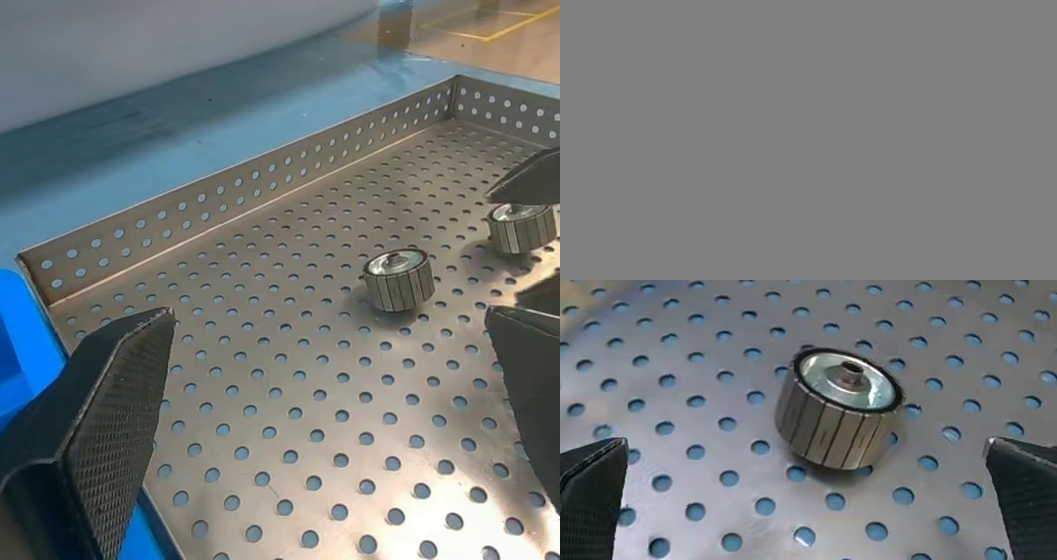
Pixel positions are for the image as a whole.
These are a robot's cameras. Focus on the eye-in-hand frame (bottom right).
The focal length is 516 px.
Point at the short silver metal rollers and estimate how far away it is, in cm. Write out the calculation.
Pixel: (837, 413)
Edge pixels: (782, 393), (891, 430)
Apparent size = √((891 - 782)² + (430 - 393)²) = 115 px
Real size ≈ 3.6 cm
Distance from the camera = focal length × real size / apparent size = 516 × 3.6 / 115 = 16.2 cm
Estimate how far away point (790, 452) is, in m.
0.173
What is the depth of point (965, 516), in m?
0.157
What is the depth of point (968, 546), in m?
0.151
